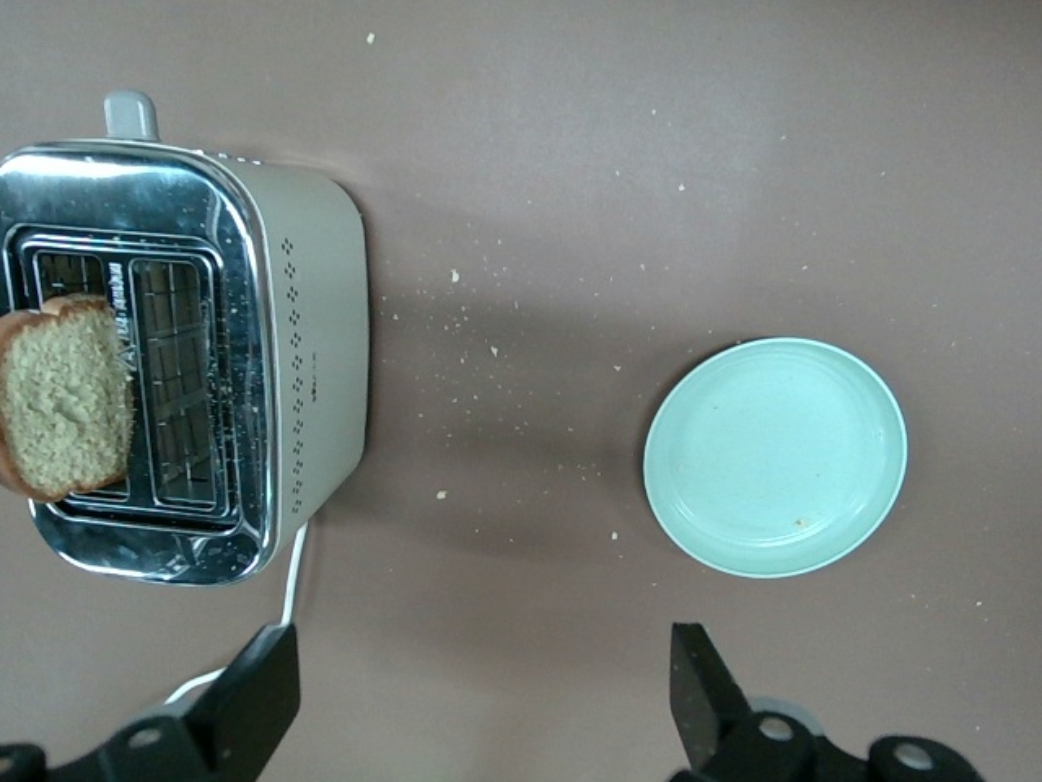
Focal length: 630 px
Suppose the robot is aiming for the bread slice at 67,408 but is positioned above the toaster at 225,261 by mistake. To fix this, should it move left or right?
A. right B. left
B. left

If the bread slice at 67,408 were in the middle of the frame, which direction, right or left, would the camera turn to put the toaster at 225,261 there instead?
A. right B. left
A. right

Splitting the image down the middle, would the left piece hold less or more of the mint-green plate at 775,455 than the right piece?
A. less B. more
A. less

